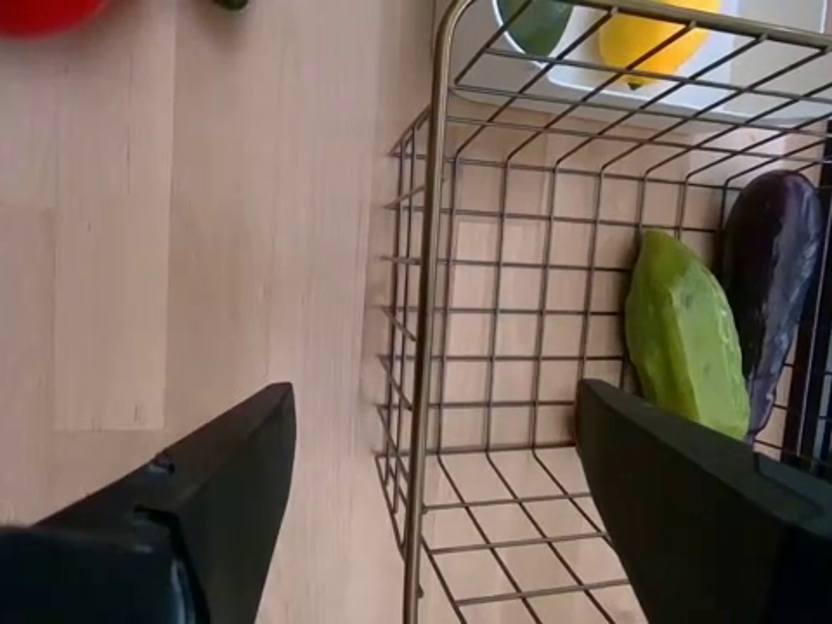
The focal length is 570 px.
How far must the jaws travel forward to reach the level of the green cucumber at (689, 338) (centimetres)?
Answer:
about 17 centimetres
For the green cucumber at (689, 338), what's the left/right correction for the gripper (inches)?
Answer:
right: 6 inches
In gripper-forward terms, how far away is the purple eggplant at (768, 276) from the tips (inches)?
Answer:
about 8 inches
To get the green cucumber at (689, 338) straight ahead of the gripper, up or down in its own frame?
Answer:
down
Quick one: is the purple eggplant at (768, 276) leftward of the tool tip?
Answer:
no
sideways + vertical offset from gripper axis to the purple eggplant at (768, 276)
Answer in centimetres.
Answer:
right: 20 centimetres, down: 3 centimetres
